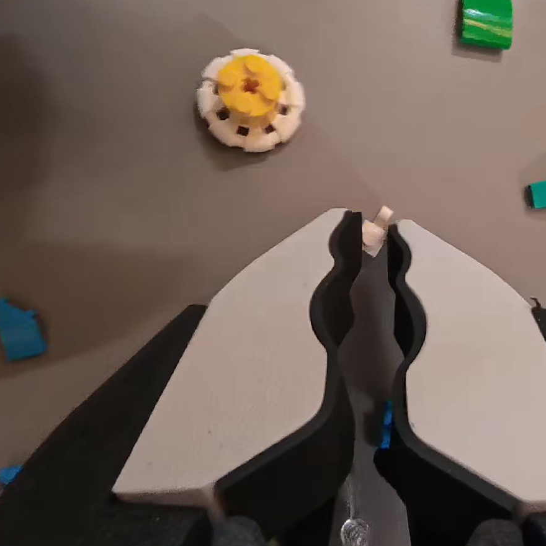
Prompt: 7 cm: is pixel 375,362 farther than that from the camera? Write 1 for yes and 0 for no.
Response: 1

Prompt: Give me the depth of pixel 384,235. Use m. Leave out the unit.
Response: 0.144

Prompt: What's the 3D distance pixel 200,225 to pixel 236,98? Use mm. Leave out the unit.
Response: 35

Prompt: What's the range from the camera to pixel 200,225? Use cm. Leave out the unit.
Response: 14.4

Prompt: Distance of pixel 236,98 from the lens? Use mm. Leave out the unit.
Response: 131

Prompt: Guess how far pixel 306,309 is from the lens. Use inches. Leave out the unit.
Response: 3.7

